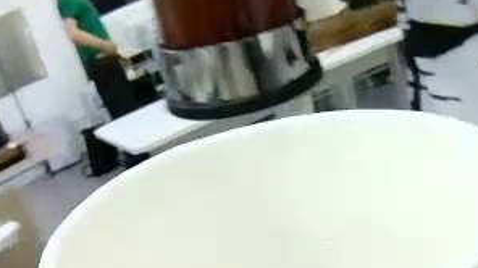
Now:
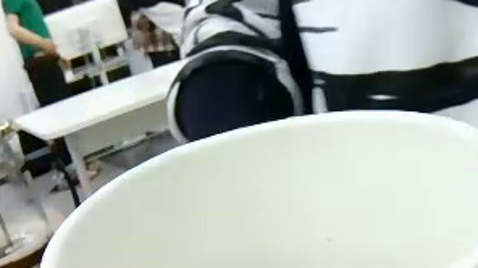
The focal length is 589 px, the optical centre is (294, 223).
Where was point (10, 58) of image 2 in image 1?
[68, 59]
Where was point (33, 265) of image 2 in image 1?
out of view
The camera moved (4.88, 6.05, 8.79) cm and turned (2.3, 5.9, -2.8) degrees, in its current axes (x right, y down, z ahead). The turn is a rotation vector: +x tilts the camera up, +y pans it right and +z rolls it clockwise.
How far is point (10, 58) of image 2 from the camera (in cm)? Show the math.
Same point in image 1: (68, 59)
Lens distortion: too large to triangulate
Estimated depth ≈ 576.0 cm
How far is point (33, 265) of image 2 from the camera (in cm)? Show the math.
Same point in image 1: out of view, so can't triangulate
Estimated depth ≈ 50.2 cm
